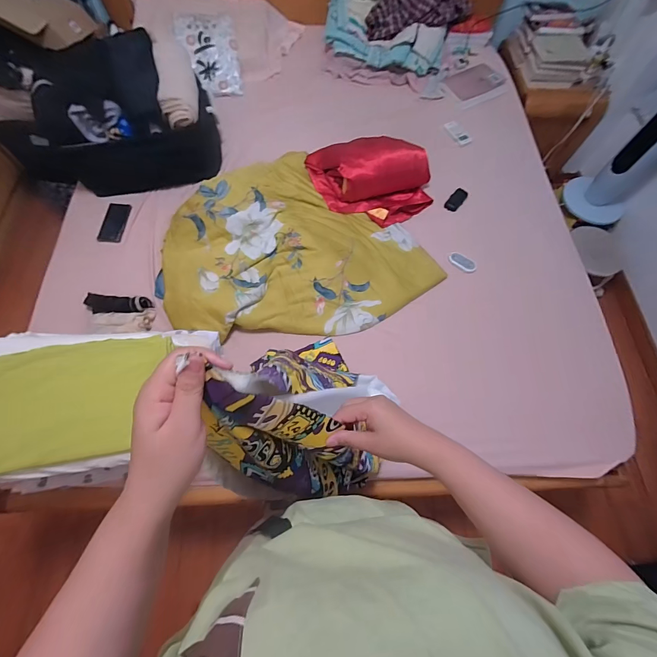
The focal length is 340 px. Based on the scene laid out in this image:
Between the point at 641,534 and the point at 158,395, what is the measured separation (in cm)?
182.7

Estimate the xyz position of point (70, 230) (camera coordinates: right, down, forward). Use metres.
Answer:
(-0.862, -0.326, 1.134)

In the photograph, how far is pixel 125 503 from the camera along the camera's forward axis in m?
0.27

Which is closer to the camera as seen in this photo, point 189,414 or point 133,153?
point 189,414

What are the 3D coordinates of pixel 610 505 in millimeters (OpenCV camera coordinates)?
(1114, 699, 1339)

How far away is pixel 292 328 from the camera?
102.1 cm

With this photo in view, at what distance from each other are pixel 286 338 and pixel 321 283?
0.20 meters

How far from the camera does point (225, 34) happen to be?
1.39 meters

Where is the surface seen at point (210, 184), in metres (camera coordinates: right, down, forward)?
(-0.384, -0.470, 1.107)

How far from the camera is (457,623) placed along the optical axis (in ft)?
0.76

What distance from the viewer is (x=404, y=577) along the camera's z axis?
0.27m

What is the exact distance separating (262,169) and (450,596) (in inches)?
46.93

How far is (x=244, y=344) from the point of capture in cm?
99.5

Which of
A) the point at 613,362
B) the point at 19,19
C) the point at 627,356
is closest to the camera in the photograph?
the point at 613,362

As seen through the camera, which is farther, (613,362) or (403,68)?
(403,68)

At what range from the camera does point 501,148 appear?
1344mm

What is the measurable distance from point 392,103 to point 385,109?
37 mm

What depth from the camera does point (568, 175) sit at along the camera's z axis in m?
1.98

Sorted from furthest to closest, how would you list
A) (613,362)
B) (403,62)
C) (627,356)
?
(627,356)
(403,62)
(613,362)

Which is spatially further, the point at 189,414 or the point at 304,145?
the point at 304,145

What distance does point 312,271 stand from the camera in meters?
1.05

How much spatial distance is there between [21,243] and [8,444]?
1.44 metres

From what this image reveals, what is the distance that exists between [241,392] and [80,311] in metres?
0.97
